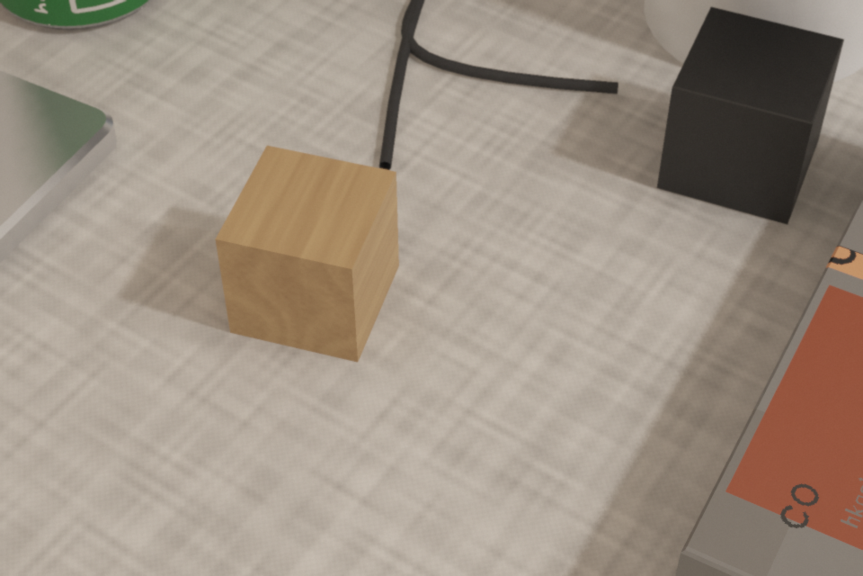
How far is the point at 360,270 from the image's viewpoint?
419 millimetres

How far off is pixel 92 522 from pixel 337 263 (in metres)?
0.10

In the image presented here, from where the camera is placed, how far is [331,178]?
43.5cm

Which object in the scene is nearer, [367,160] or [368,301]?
[368,301]

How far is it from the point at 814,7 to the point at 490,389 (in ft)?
0.58

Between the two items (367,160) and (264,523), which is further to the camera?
(367,160)

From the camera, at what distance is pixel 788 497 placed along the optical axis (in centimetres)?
36.6

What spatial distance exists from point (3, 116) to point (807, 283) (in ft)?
0.88

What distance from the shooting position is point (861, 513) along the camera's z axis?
0.36 metres

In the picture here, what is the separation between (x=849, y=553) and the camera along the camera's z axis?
356mm

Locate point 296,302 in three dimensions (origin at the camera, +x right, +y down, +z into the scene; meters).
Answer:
(-0.039, 0.004, 0.429)

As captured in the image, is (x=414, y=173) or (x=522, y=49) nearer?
(x=414, y=173)

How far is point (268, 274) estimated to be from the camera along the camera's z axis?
16.65 inches

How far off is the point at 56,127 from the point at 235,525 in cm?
16.4

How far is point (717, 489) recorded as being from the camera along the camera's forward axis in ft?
1.21

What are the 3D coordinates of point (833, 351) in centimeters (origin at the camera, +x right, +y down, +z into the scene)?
(10.7, 1.7, 39.8)

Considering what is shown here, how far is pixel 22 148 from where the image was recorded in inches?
19.13
